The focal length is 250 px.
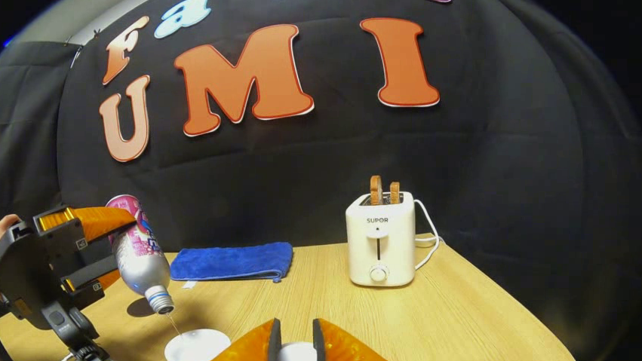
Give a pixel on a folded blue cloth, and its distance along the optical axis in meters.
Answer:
(230,263), 0.523 meters

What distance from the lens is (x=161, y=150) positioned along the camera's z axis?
605 mm

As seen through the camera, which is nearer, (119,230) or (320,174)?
(119,230)

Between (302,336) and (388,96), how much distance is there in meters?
0.561

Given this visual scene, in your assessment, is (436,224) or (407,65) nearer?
(407,65)

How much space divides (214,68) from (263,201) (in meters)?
0.444

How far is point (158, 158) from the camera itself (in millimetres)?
610

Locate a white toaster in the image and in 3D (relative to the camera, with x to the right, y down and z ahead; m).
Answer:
(380, 240), at (0.097, 0.105, 0.366)

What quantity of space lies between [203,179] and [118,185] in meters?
0.389

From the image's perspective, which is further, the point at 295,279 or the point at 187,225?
the point at 187,225

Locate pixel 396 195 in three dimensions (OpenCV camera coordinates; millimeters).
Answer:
(137, 27, 421)

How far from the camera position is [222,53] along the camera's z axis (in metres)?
0.536

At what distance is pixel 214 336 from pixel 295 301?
0.630 feet

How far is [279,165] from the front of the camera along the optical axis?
1.937ft

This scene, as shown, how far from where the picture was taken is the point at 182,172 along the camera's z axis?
0.612 meters

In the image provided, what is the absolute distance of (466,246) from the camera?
55.1cm

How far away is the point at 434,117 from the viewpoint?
0.514m

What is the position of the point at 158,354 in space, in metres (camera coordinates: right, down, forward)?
(-0.226, 0.271, 0.191)

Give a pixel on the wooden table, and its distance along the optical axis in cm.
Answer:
(458, 338), 20.1 cm

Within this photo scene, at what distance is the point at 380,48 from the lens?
48.6 cm
